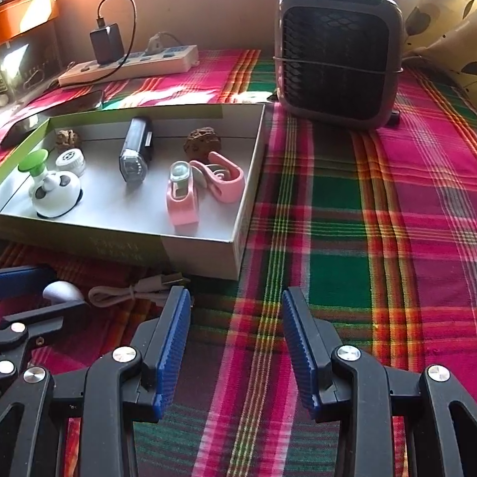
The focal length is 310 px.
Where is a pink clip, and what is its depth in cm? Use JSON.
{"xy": [225, 179], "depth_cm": 21.8}
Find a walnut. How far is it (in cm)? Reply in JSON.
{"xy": [203, 140], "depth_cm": 23.5}
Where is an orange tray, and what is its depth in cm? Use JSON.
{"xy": [3, 23], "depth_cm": 37.2}
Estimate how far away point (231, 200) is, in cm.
21.2
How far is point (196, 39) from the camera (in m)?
0.526
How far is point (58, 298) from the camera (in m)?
0.149
